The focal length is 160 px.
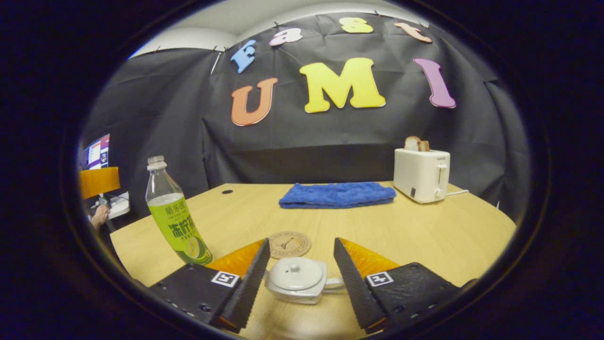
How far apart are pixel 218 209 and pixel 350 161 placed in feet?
1.79

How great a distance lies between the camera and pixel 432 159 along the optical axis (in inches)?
11.28

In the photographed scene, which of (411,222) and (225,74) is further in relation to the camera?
(225,74)

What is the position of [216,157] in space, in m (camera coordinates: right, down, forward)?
(-0.576, -0.116, 0.881)

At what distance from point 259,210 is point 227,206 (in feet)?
0.44

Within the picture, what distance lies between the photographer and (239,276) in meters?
0.07

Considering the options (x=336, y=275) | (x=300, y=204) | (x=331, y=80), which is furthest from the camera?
(x=331, y=80)

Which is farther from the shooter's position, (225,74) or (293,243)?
(225,74)

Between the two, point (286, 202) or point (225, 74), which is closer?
point (286, 202)

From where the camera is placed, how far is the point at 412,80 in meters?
0.40

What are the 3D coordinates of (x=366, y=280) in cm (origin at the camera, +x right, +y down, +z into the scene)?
(3.7, 7.1, 6.2)

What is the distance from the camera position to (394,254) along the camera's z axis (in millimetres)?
188

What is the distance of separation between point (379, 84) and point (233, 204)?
31.69 inches

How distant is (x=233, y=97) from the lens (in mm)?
786

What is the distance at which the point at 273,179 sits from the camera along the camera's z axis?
74.9 centimetres

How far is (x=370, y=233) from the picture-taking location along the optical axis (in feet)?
0.88

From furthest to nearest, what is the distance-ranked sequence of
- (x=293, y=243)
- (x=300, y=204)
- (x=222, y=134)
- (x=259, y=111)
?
(x=222, y=134) > (x=259, y=111) > (x=300, y=204) > (x=293, y=243)

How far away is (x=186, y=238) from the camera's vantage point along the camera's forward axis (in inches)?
5.57

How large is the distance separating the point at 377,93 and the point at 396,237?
60.2cm

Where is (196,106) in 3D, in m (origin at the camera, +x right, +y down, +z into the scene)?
(-0.804, -0.575, 0.820)

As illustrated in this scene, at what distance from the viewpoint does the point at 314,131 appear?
24.73 inches

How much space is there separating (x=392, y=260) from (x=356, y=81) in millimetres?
717

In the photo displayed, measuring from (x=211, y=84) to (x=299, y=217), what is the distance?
128.5 centimetres
